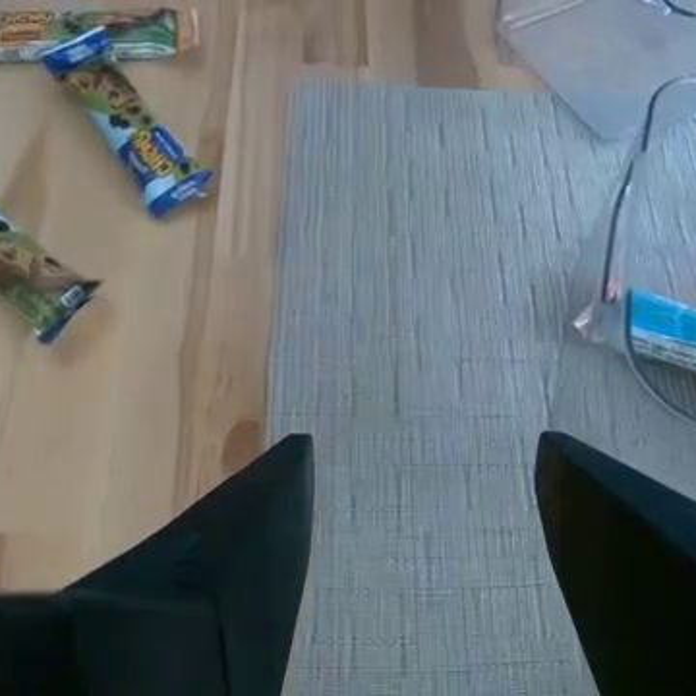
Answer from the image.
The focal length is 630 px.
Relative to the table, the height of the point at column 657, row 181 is 0cm.
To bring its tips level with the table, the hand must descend 19cm.
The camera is 29cm above the table.
